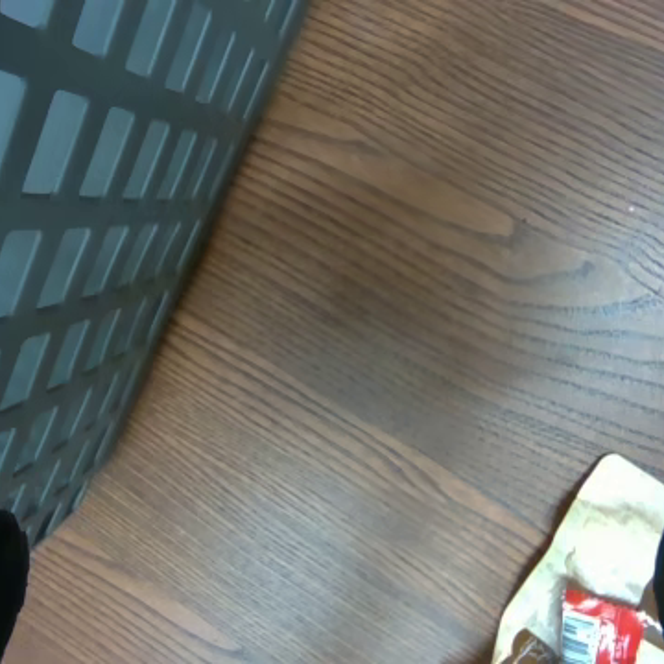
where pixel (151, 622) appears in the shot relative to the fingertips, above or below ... below
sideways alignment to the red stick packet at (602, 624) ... 13.4 cm to the right
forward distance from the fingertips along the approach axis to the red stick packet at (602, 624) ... 13.0 cm
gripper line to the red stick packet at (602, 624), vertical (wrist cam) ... 18.6 cm down
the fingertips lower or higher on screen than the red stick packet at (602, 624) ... higher
